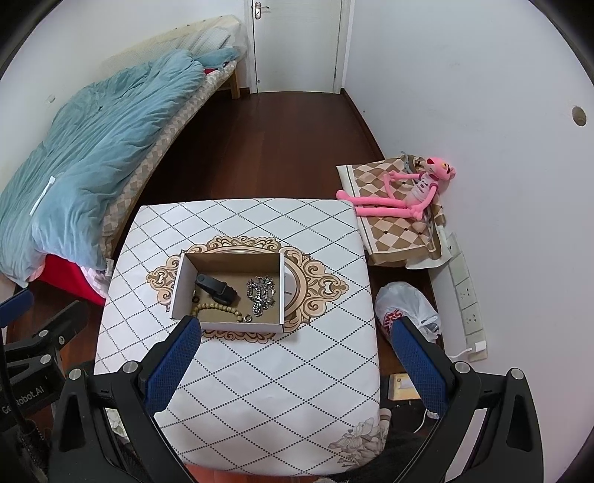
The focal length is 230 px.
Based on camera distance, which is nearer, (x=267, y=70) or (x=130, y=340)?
(x=130, y=340)

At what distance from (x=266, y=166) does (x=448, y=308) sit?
3.854ft

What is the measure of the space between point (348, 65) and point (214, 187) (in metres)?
1.806

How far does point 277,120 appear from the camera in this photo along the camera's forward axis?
1580 millimetres

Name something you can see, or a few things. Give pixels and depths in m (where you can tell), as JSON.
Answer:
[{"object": "pink plush toy", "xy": [405, 190]}, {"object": "white plastic bag", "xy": [407, 308], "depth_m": 0.693}, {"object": "white door", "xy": [297, 45]}]

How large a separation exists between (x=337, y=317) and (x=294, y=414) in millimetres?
187

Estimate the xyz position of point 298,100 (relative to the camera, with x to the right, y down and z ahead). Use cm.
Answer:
(3.2, -145.3, 183.5)

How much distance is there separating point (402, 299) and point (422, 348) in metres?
0.744

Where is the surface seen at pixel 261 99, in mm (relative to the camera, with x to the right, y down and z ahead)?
(-331, -1489, 1842)

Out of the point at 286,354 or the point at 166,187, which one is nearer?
the point at 286,354

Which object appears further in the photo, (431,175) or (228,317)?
(431,175)

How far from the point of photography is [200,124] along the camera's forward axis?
1.580m

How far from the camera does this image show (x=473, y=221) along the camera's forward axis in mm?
550

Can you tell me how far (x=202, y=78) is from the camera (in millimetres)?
979

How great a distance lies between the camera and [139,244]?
458mm

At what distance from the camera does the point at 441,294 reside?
73.0cm

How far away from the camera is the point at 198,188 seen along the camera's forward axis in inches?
45.96

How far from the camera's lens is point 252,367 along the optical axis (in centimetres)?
34.2
